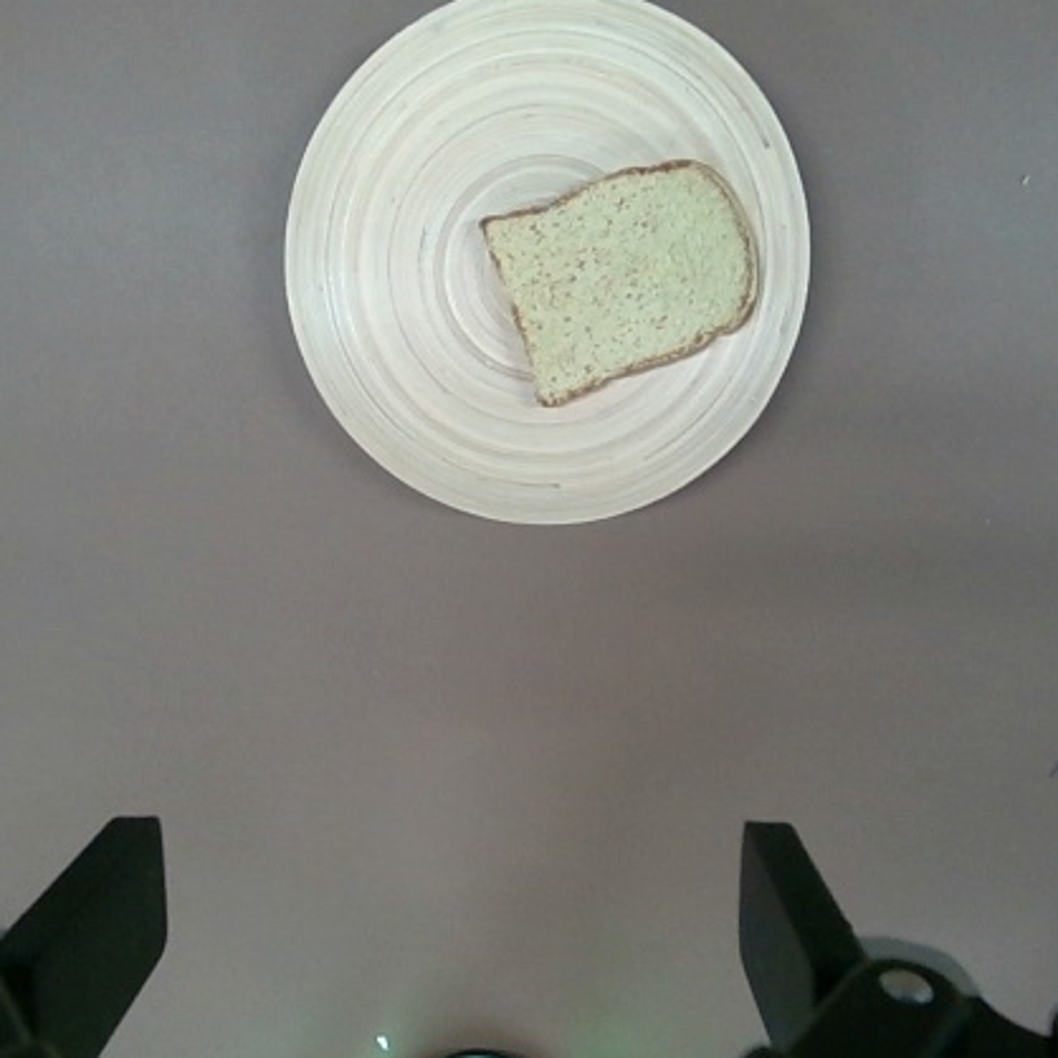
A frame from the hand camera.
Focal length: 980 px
Let's figure out how wide the bread seen at [626, 272] is.
14.4 cm

The plate seen at [525, 92] is how far from the bread seen at [626, 272]?
11.8 cm

